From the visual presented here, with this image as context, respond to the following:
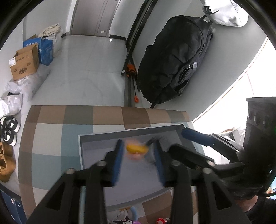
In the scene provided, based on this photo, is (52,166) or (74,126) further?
(74,126)

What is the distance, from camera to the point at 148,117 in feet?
0.827

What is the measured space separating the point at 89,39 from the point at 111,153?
7.048 feet

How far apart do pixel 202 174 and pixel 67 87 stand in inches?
37.00

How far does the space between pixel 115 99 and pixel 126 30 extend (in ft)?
6.017

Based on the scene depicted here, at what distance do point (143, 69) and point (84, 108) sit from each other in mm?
376

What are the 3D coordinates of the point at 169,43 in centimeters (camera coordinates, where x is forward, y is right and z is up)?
(31.3, 12.1, 27.9)

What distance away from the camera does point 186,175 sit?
6.1 centimetres

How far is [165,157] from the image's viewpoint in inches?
3.30

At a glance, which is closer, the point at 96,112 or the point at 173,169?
the point at 173,169

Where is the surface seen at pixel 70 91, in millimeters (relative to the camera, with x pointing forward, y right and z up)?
(692, -523, 203)

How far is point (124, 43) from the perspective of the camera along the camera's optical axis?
5.510 ft

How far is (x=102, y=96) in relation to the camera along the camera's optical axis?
778 millimetres

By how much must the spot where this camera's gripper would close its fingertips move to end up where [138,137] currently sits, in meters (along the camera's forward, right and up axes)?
(0.042, 0.001, 0.002)

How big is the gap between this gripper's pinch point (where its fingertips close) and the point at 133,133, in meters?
0.029

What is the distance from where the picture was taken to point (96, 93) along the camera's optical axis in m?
0.775

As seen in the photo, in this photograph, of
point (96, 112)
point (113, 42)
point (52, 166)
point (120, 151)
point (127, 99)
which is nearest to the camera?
point (120, 151)

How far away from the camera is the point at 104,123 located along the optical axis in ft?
0.670

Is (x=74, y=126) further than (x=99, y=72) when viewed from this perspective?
No

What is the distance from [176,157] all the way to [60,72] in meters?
1.124

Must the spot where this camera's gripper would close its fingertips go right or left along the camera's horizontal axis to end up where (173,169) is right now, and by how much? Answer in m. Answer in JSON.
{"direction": "right", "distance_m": 0.027}

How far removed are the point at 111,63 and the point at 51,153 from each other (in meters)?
1.199

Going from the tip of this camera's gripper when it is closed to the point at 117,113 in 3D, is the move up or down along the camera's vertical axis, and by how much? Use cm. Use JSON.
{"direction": "up", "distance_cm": 4.5}

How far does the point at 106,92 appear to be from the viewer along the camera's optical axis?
81.6 cm

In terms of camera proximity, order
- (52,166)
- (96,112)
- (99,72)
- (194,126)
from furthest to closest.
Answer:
(99,72) → (194,126) → (96,112) → (52,166)

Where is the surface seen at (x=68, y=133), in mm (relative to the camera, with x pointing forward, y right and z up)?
(162, -126, -29)

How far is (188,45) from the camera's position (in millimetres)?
261
